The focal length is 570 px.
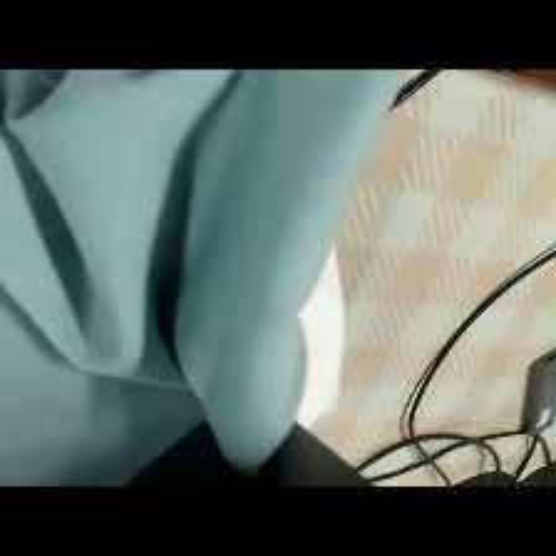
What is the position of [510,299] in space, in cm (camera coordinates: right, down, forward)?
(22.6, -0.9, 48.0)

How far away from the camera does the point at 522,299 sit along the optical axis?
48.9cm

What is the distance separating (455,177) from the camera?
1.206 feet

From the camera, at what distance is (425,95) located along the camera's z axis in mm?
319

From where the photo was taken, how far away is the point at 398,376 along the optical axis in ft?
1.506

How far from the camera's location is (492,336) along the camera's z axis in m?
0.498

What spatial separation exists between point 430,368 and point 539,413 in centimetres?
20.0

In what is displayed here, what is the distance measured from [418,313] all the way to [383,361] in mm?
45

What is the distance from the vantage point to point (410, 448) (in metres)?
0.534

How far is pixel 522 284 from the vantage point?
477 mm

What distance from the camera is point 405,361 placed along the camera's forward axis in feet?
1.488

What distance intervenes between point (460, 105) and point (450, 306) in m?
0.163

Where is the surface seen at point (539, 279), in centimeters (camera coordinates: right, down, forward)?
(25.3, -2.6, 48.5)

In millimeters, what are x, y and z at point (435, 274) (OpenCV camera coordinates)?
(141, -26, 412)

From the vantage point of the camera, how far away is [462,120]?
0.344 meters
